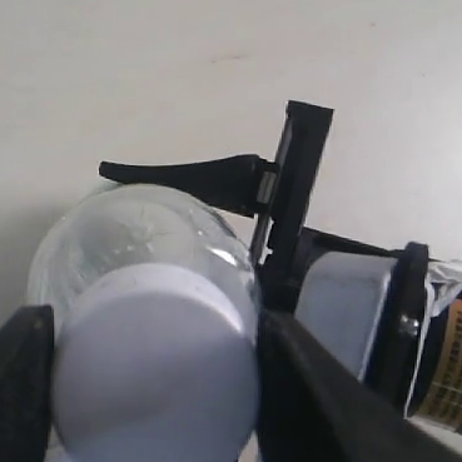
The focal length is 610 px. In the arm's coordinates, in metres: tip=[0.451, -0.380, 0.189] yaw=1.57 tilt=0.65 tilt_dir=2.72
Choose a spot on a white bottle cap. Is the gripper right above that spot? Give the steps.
White bottle cap: at (157, 374)
Going straight down, the gripper lands at: (35, 341)
Offset right in the image: about -0.008 m, after correcting for the viewing angle (in raw pixels, the point is right of the landing spot)
Offset up in the image: about -0.002 m
Image right, in the arm's axes = (cos(yaw), sin(yaw)) = (cos(1.57), sin(1.57)) = (0.001, 1.000)
Image up, in the arm's axes = (-sin(yaw), cos(yaw)) = (-1.000, 0.001)
Move = offset right * image right + offset up * image up = -0.008 * (0.001, 1.000) + (-0.002) * (-1.000, 0.001) = (0.002, -0.008) m
Target = tip + move = (0.451, -0.380) + (0.002, -0.008) = (0.453, -0.388) m
Distance to move = sqrt(0.002^2 + (-0.008)^2) = 0.008 m
Lined up (within 0.02 m)? 0.008 < 0.02, so yes
